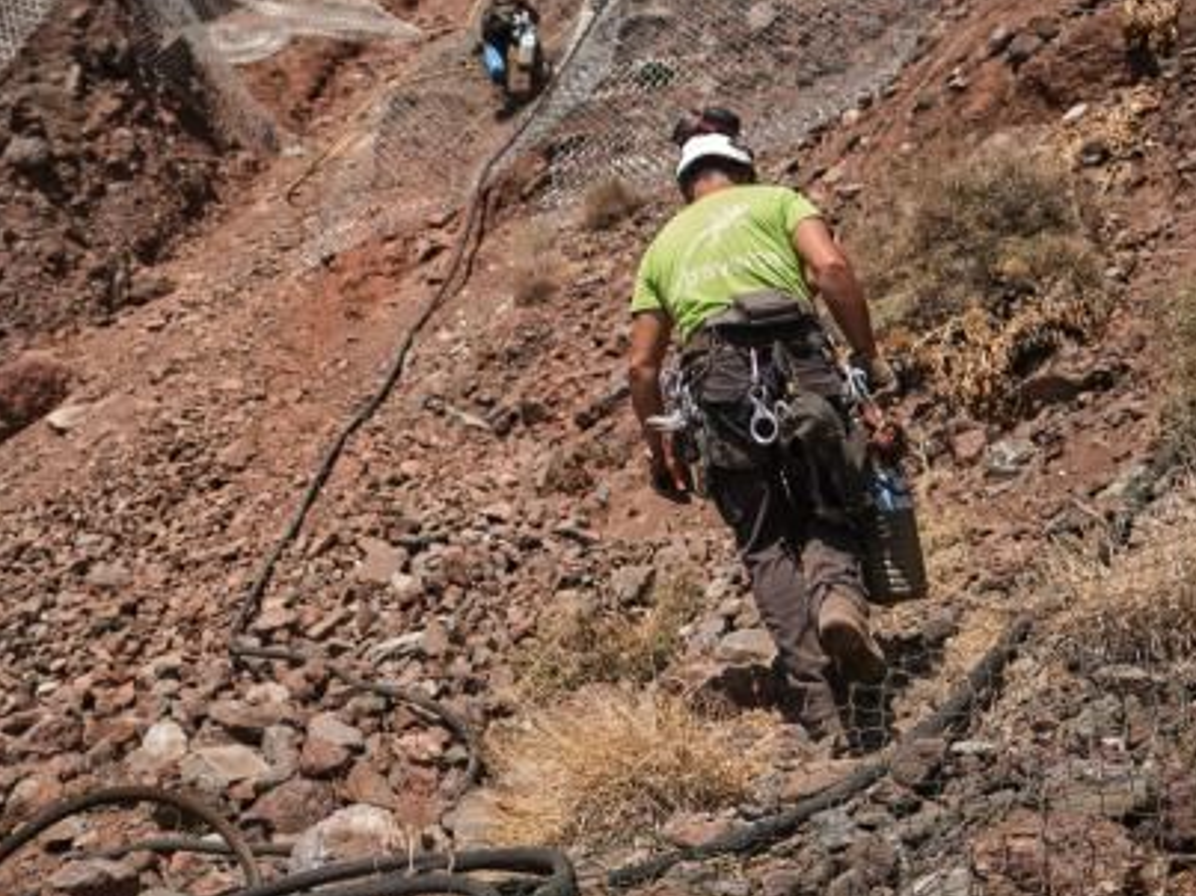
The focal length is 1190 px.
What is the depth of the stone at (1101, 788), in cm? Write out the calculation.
Endpoints: (1051, 782), (1156, 797)
Actual size ≈ 19.6 cm
Size in pixels = √((1156 - 1051)² + (797 - 782)²) = 106 px
Depth = focal length × actual size / size in pixels = 1190 × 19.6 / 106 = 220.0 cm
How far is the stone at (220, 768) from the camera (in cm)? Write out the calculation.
Endpoints: (179, 775), (272, 765)
Actual size ≈ 28.6 cm
Size in pixels = √((272 - 179)² + (775 - 765)²) = 94 px
Depth = focal length × actual size / size in pixels = 1190 × 28.6 / 94 = 362.1 cm
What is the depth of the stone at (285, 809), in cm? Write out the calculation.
Endpoints: (260, 827), (331, 784)
Actual size ≈ 23.8 cm
Size in pixels = √((331 - 260)² + (827 - 784)²) = 83 px
Depth = focal length × actual size / size in pixels = 1190 × 23.8 / 83 = 341.2 cm
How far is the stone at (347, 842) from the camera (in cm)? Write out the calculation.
Endpoints: (286, 862), (408, 841)
Actual size ≈ 33.1 cm
Size in pixels = √((408 - 286)² + (862 - 841)²) = 124 px
Depth = focal length × actual size / size in pixels = 1190 × 33.1 / 124 = 317.7 cm
